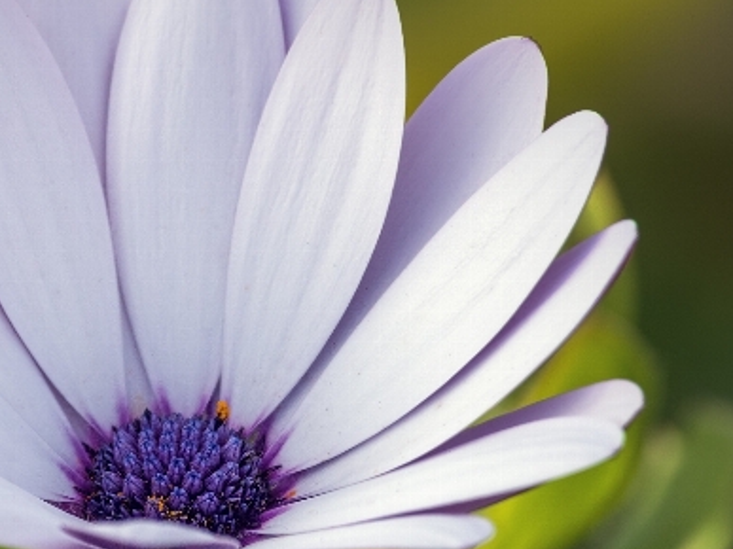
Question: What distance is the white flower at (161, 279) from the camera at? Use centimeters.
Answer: 17.1 cm.

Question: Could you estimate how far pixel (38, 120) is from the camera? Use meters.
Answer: 0.160 m.

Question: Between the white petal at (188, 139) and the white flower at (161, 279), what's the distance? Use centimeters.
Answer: 1.0 cm.

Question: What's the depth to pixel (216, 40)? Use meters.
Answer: 0.163 m.

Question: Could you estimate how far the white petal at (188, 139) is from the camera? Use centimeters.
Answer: 16.5 cm.

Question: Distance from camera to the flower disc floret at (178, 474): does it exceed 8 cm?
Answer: Yes.

